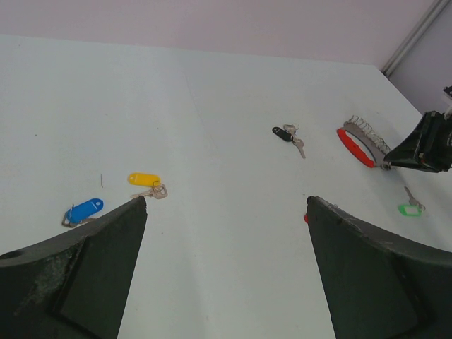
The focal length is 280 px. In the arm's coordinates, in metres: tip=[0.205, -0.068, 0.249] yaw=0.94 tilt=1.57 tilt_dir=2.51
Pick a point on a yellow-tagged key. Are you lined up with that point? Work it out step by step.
Yellow-tagged key: pixel (142, 179)
Going straight down, the gripper lands at: (180, 309)
Gap right in the picture ≈ -0.077 m
Gap up in the picture ≈ 0.179 m
Picture right, in the arm's axes = (cos(yaw), sin(yaw)) = (cos(0.94), sin(0.94)) = (0.590, 0.808)
Picture up, in the arm's axes = (-sin(yaw), cos(yaw)) = (-0.808, 0.590)
Move = gap right × picture right + gap up × picture up = -0.077 × (0.590, 0.808) + 0.179 × (-0.808, 0.590) = (-0.190, 0.043) m
Goal = tip + move = (0.205, -0.068) + (-0.190, 0.043) = (0.015, -0.025) m
Distance to move = √((-0.190)² + 0.043²) = 0.195 m
Lined up (within 0.02 m)? 0.195 ≥ 0.02, so no
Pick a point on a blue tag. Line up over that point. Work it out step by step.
Blue tag: pixel (85, 210)
Going straight down, the gripper lands at: (180, 309)
Gap right in the picture ≈ -0.140 m
Gap up in the picture ≈ 0.114 m
Picture right, in the arm's axes = (cos(yaw), sin(yaw)) = (cos(0.94), sin(0.94)) = (0.590, 0.808)
Picture up, in the arm's axes = (-sin(yaw), cos(yaw)) = (-0.808, 0.590)
Move = gap right × picture right + gap up × picture up = -0.140 × (0.590, 0.808) + 0.114 × (-0.808, 0.590) = (-0.175, -0.046) m
Goal = tip + move = (0.205, -0.068) + (-0.175, -0.046) = (0.030, -0.114) m
Distance to move = √((-0.175)² + (-0.046)²) = 0.181 m
Lined up already (within 0.02 m)? 0.181 ≥ 0.02, so no
